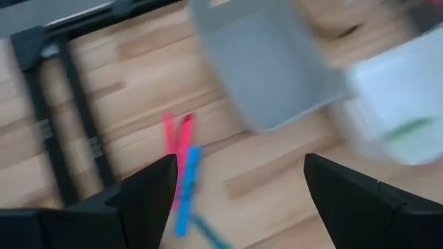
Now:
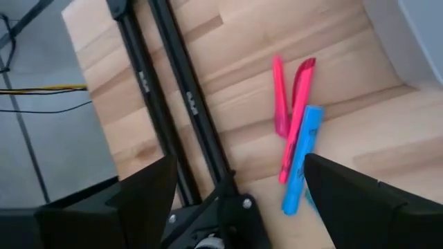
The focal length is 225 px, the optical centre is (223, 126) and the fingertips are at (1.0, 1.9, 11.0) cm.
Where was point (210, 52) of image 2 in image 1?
[112, 108]
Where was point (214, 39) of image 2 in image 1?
[117, 98]
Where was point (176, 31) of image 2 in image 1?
[79, 91]
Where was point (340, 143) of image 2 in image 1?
[213, 172]
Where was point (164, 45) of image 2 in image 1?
[71, 99]
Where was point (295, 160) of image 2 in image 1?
[183, 188]
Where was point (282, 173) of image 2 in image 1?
[175, 201]
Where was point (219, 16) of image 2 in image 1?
[120, 82]
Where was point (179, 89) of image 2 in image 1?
[82, 136]
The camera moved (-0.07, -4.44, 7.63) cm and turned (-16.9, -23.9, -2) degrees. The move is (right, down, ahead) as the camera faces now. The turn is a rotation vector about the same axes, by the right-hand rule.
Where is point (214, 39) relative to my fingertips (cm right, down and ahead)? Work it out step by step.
In image 1: (117, 98)
Lens distortion: small
Without the rotation = (117, 98) rotated by (16.9, 23.9, 2) degrees = (216, 30)
Parallax in y = 30 - 39 = -9 px, too small to triangulate
Estimated depth ≈ 26.9 cm
Right of the camera = (x - centre x) · depth / focal length = (214 - 223) · 26.9 / 225 = -1.1 cm
Down from the camera = (y - centre y) · depth / focal length = (39 - 126) · 26.9 / 225 = -10.4 cm
From the fingertips = (right, down, depth) - fingertips = (-1.1, -10.4, 26.9) - (1.0, 1.9, 11.0) = (-2.1, -12.3, 15.9) cm
Would the fingertips close on that exact spot? no
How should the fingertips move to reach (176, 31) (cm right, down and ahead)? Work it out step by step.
In image 1: (79, 91)
Lens distortion: small, but the shift is too small to rely on once the turn is undone
Estimated depth ≈ 27.5 cm
Right of the camera = (x - centre x) · depth / focal length = (176 - 223) · 27.5 / 225 = -5.7 cm
Down from the camera = (y - centre y) · depth / focal length = (31 - 126) · 27.5 / 225 = -11.6 cm
From the fingertips = (right, down, depth) - fingertips = (-5.7, -11.6, 27.5) - (1.0, 1.9, 11.0) = (-6.7, -13.5, 16.5) cm
Would the fingertips close on that exact spot? no
